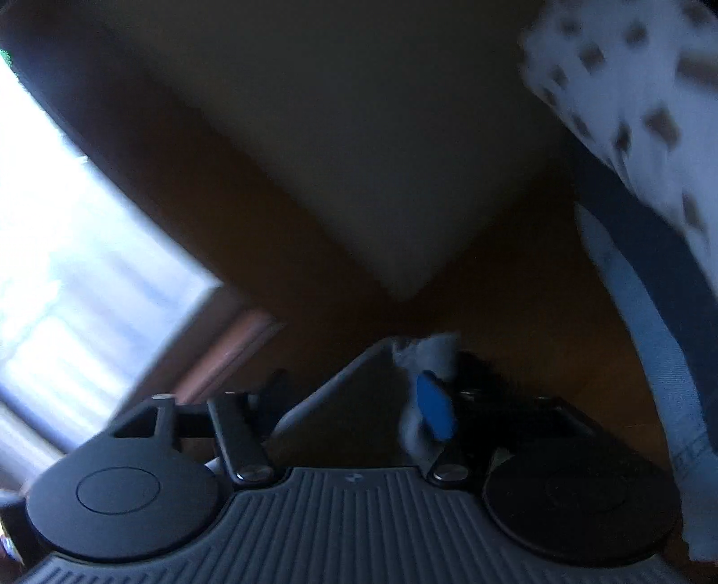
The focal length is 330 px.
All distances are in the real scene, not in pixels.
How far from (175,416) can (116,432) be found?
0.02m

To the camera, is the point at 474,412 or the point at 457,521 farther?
the point at 474,412

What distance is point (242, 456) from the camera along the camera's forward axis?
64 millimetres

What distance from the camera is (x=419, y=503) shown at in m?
0.05

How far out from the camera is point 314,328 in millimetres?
335

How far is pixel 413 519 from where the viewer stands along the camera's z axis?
1.89 inches

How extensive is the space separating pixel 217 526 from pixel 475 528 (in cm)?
4.3

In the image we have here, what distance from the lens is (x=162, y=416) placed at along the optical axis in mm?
76

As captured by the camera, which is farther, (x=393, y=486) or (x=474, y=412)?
(x=474, y=412)

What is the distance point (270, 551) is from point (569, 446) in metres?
0.06

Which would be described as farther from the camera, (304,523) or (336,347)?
(336,347)

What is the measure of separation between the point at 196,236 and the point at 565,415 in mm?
301

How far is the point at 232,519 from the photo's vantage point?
4.6cm

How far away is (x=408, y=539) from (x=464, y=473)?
0.02 meters

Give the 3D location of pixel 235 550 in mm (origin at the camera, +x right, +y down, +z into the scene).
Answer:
(-20, 37, 39)

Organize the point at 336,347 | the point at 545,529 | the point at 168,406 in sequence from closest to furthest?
the point at 545,529, the point at 168,406, the point at 336,347

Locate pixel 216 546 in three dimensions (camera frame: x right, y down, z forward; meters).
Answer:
(-0.023, 0.037, 0.039)

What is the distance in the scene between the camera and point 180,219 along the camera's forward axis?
26.1cm

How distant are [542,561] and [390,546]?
0.03 meters

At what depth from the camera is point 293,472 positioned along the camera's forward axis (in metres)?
0.06

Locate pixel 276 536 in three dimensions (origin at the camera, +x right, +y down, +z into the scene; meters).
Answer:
(-0.014, 0.036, 0.043)

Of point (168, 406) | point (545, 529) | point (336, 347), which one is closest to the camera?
point (545, 529)

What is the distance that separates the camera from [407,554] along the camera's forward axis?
1.59 inches
